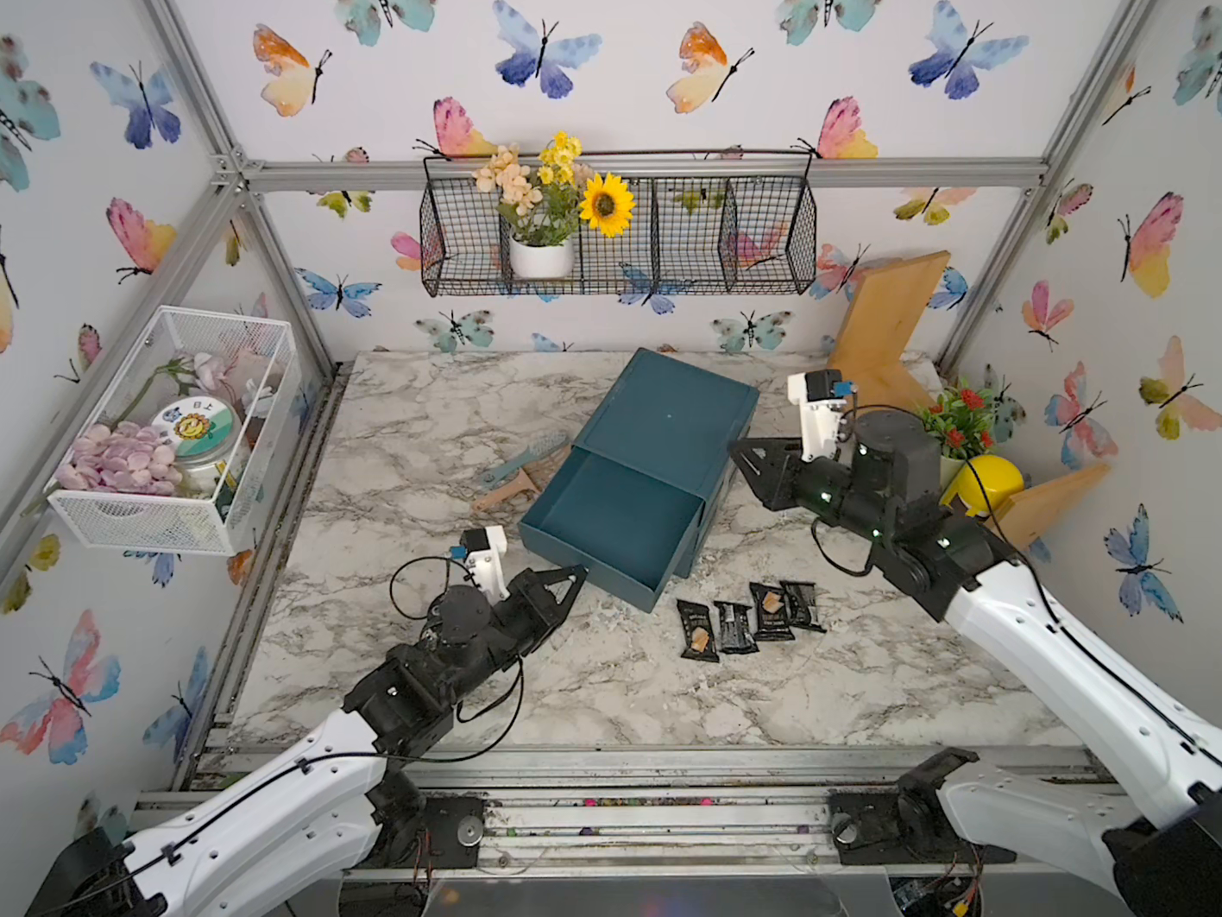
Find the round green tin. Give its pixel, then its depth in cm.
(203, 428), 66.5 cm
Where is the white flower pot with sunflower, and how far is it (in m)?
(554, 192), 0.875 m
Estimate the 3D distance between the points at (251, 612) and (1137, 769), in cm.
103.9
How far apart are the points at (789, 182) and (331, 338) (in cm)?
84.2
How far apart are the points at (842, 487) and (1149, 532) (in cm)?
47.9
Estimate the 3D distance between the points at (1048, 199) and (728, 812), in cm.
96.9
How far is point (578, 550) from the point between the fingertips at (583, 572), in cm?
4.1
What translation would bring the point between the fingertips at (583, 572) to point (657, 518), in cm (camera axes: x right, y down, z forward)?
8.9, -5.9, 3.3
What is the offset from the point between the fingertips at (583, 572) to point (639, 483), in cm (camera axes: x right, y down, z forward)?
6.8, -10.1, 3.0
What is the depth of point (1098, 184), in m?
0.897
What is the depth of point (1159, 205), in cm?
78.4
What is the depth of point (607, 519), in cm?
81.0
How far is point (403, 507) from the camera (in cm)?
103.6
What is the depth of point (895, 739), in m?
0.822
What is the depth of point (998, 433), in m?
1.114
